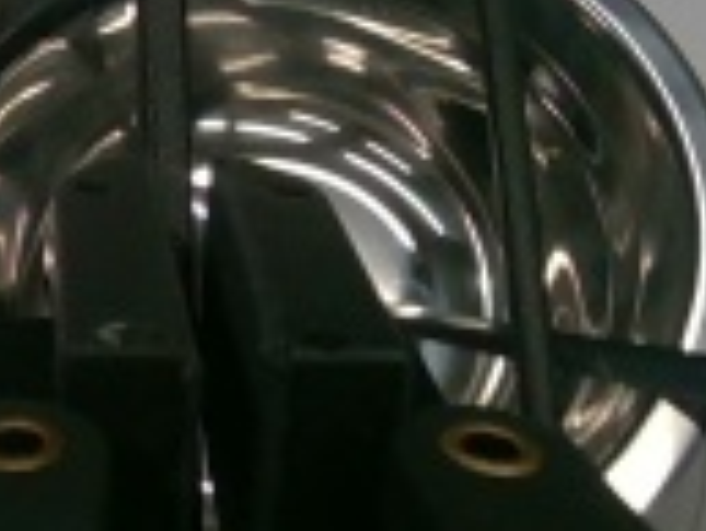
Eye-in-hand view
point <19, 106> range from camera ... 0.21m
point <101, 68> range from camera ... 0.22m
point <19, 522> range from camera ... 0.06m
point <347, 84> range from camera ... 0.23m
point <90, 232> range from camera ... 0.09m
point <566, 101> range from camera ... 0.21m
